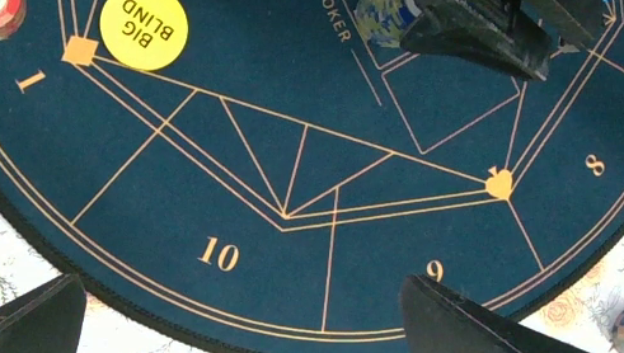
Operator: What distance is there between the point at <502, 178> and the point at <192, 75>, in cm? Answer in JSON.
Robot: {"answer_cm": 22.3}
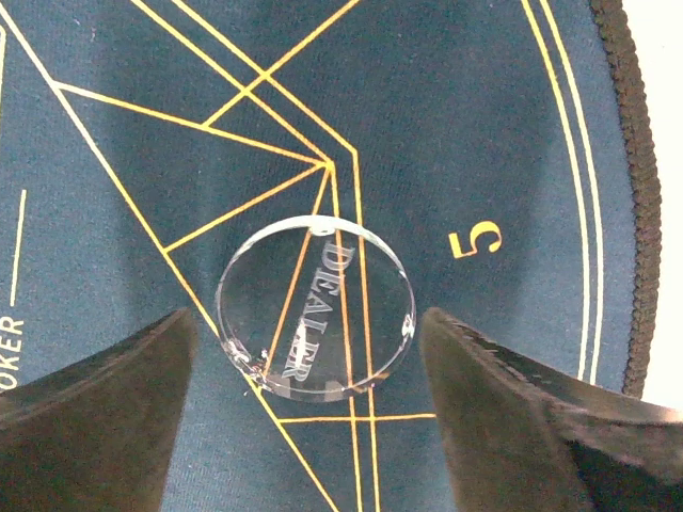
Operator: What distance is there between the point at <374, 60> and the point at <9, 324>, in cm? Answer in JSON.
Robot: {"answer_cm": 14.7}
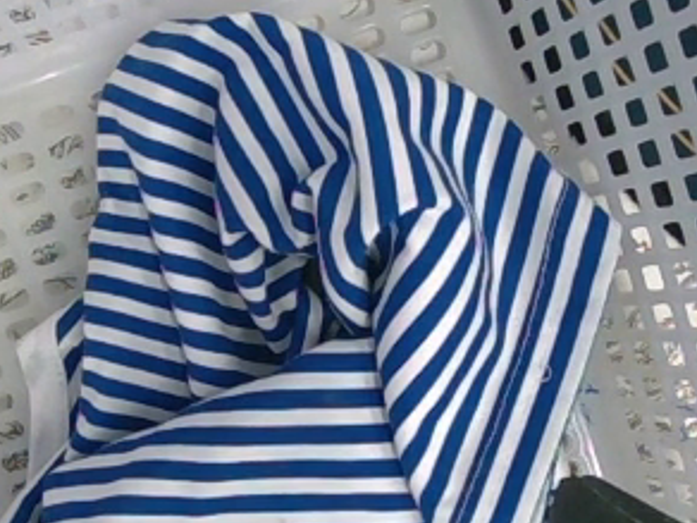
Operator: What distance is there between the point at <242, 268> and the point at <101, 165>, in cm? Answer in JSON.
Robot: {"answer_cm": 6.0}
